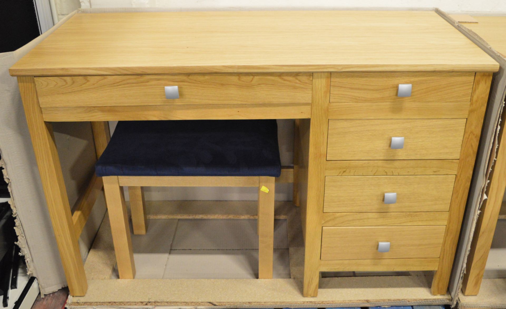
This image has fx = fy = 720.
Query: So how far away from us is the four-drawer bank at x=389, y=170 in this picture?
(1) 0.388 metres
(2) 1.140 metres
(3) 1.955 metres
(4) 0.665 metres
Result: 3
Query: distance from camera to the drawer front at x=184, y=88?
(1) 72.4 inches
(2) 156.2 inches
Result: 1
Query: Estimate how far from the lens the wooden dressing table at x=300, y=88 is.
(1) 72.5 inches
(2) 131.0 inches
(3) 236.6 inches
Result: 1
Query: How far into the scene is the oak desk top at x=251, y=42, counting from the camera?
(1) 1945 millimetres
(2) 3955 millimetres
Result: 1
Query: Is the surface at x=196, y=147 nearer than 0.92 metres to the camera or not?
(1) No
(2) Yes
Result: 1
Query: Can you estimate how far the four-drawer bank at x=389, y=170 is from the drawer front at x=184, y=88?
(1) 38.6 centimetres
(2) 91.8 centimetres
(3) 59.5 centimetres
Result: 3
